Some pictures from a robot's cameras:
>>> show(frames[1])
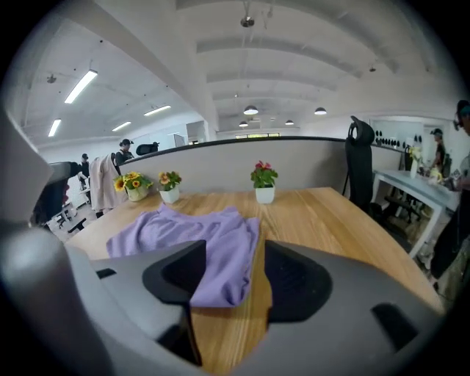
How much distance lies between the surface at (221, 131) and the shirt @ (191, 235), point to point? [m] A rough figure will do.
6.46
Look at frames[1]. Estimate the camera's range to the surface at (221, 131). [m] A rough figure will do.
5.84
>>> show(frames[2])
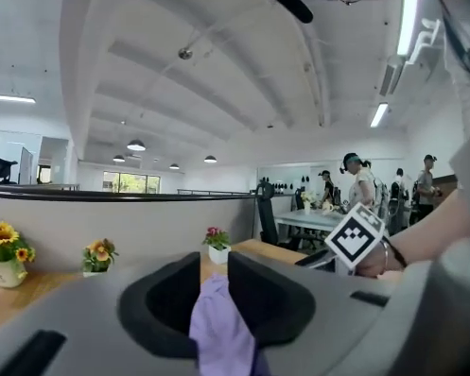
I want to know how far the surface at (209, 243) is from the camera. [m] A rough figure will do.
0.54
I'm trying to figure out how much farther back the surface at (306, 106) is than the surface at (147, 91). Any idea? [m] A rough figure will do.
1.02
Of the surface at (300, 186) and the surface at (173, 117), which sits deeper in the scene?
surface at (300, 186)
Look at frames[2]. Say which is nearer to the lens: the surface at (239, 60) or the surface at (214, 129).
surface at (239, 60)
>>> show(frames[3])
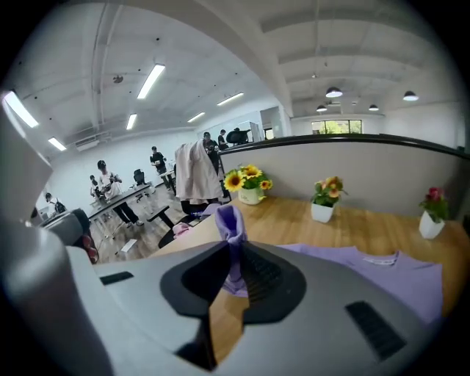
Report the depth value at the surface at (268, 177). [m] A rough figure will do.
0.54
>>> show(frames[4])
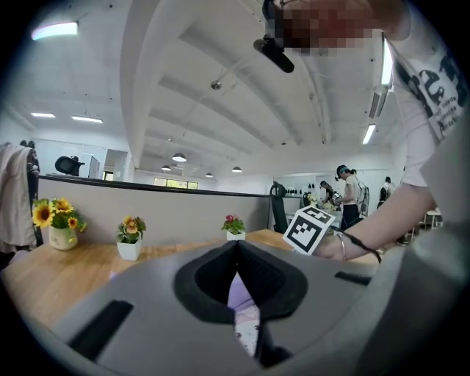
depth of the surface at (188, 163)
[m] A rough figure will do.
6.02
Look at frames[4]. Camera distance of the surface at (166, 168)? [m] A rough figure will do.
5.44
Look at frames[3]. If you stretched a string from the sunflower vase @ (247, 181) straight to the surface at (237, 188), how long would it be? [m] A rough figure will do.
0.05
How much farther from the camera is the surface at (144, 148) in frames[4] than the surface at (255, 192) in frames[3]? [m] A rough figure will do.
4.11
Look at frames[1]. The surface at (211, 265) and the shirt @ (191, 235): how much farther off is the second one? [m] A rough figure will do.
0.07
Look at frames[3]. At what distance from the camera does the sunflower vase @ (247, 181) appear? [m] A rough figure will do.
0.45
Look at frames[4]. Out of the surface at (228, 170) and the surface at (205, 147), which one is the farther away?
surface at (228, 170)
